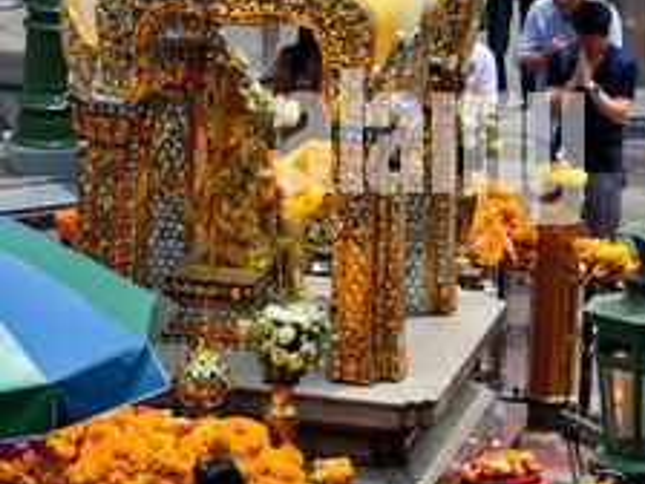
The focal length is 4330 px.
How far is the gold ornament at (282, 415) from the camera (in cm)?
1617.2
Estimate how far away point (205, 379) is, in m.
16.312
